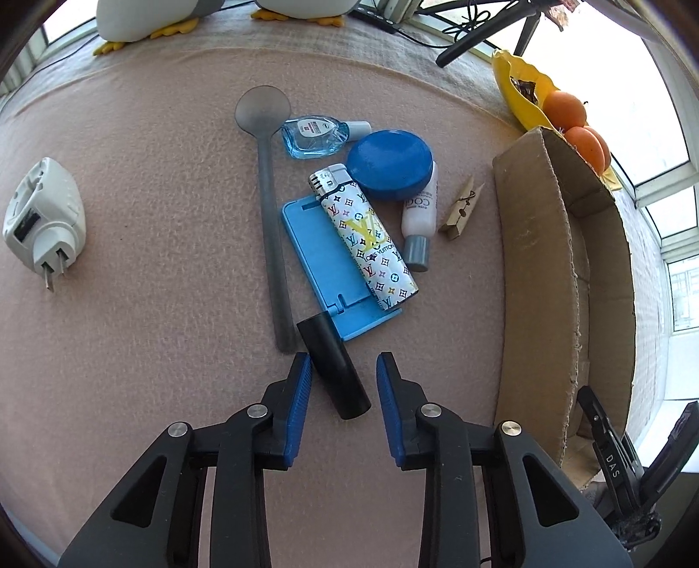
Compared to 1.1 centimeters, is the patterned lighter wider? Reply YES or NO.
YES.
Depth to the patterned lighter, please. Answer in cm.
13 centimeters.
